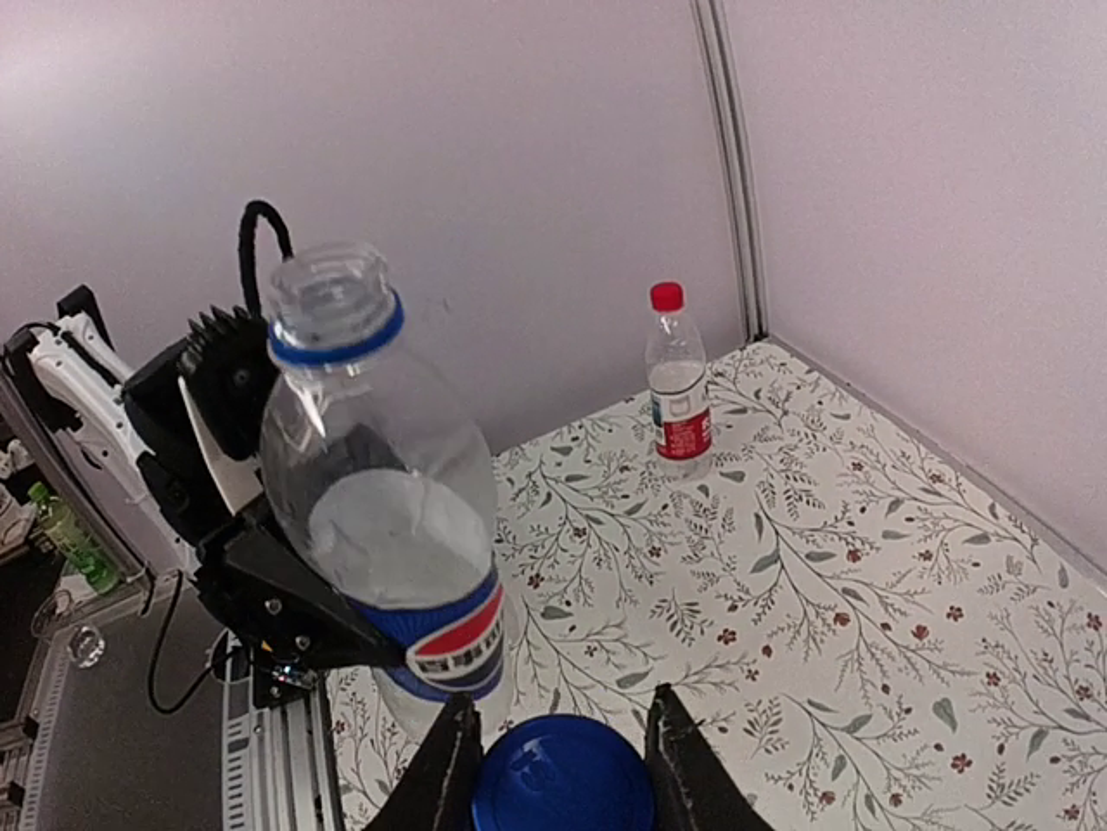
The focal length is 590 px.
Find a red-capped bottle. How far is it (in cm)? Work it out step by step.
Pixel: (677, 373)
Endpoints: (648, 373), (707, 368)
Size in the image = sqrt((707 - 648)^2 + (373 - 368)^2) = 59 px
Real size: about 6.2 cm
Depth = focal length * real size / size in the image = 590 * 6.2 / 59 = 62.0 cm
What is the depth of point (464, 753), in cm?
7.7
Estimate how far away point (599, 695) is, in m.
0.47
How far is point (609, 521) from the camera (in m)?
0.64
